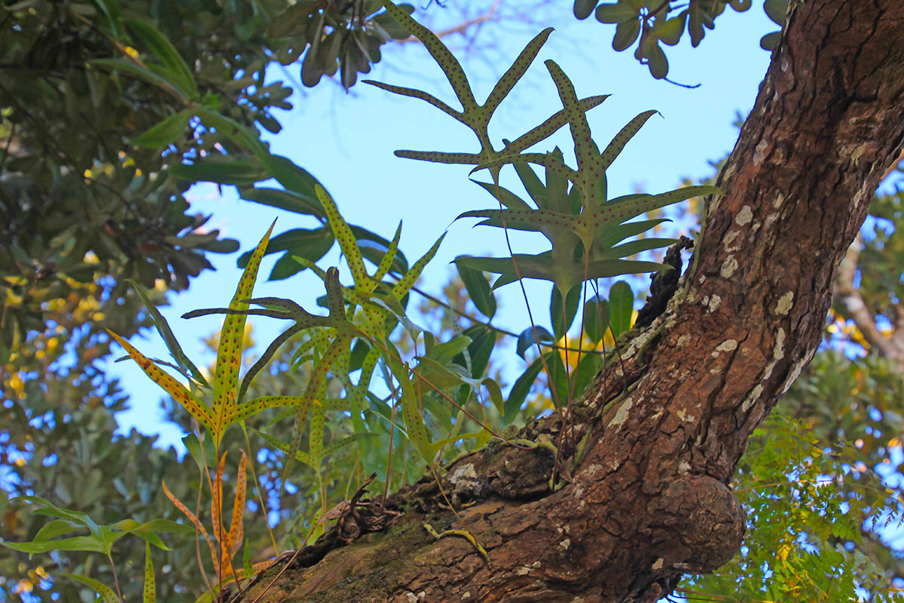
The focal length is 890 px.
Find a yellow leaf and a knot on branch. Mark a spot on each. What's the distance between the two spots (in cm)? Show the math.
Yellow leaf: at (233, 345), depth ≈ 99.5 cm
Knot on branch: at (697, 524), depth ≈ 96.3 cm
Gap in the image plane ≈ 54.4 cm
Depth gap = 99.5 - 96.3 = 3.2 cm
Total distance = √(gap in the image plane² + depth gap²) = √(54.4² + 3.2²) = 54.5 cm
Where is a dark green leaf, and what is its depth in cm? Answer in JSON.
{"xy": [167, 334], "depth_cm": 98.1}
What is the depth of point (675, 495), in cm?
97.1
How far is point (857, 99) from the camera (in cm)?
102.5
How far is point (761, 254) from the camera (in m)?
1.051
